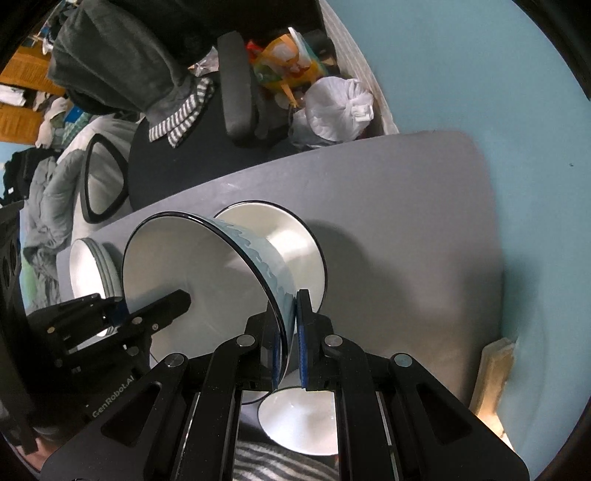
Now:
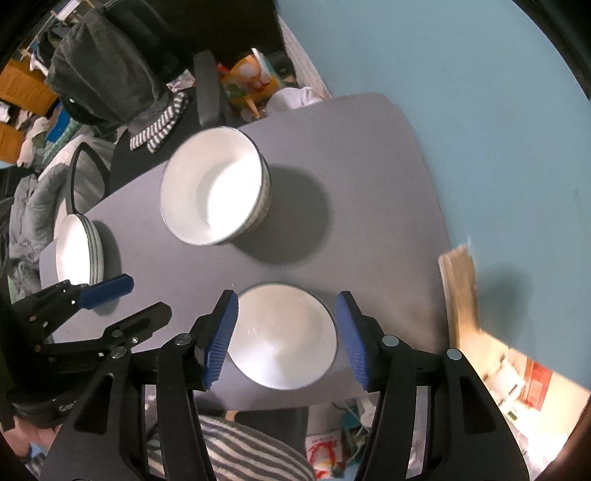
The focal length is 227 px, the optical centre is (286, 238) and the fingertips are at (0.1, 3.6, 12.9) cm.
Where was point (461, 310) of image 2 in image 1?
[486, 398]
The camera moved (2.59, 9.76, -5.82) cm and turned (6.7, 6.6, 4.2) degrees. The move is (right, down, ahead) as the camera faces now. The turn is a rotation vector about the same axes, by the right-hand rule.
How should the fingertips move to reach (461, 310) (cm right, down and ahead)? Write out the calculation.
In image 1: (486, 398)
Lens distortion: too large to triangulate
Estimated depth: about 18.8 cm
Right of the camera: about 19.3 cm
Down from the camera: about 7.9 cm
Offset = (right, down, depth) - fingertips = (19.3, 7.9, 18.8) - (0.1, 3.6, 12.9) = (19.2, 4.3, 5.9) cm
Between the fingers? no
